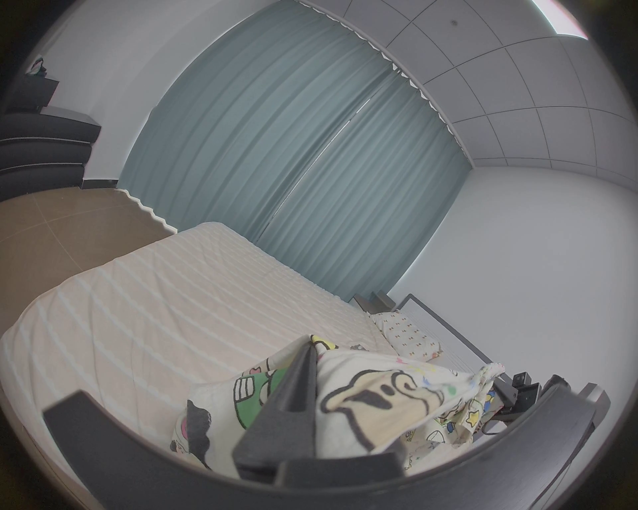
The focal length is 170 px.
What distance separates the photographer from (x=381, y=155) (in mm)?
1543

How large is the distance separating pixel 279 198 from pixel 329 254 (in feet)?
2.418

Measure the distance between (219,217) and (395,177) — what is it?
181.5cm

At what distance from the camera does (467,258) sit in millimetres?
1421

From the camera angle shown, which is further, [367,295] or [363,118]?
[367,295]

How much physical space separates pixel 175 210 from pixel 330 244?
156.0cm

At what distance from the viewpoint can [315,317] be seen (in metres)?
0.944

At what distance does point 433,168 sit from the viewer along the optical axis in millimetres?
1701

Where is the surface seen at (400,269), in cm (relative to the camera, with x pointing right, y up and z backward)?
(104.5, -18.7, -204.3)

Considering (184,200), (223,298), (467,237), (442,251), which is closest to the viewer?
(223,298)

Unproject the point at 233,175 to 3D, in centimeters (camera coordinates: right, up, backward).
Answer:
(-74.9, 69.9, -134.3)

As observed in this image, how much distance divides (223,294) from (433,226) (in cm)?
234.6

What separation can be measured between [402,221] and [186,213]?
2.254 m

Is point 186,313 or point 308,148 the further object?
point 308,148

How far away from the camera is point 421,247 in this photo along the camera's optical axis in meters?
2.007

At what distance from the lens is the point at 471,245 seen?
143.8cm

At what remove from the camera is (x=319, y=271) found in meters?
1.794

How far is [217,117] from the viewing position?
3.738 ft

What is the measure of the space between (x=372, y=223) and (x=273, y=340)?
153.0cm

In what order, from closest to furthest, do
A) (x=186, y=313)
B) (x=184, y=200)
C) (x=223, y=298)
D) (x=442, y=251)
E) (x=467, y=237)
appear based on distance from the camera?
(x=186, y=313) → (x=223, y=298) → (x=184, y=200) → (x=467, y=237) → (x=442, y=251)

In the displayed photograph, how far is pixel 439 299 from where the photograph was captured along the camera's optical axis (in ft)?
4.828

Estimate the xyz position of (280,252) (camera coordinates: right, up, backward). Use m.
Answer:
(-0.360, 0.021, -1.647)

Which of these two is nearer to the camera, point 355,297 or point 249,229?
point 249,229
